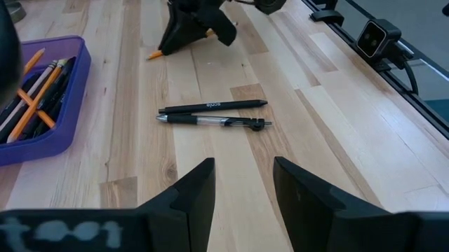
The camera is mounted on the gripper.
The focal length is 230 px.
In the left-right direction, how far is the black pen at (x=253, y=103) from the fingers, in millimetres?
Right by 26 millimetres
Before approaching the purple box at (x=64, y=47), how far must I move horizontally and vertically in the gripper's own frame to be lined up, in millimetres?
Left by 271 millimetres and up by 54 millimetres
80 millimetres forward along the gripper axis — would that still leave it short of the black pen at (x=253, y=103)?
Yes
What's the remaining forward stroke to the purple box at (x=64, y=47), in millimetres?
287 millimetres
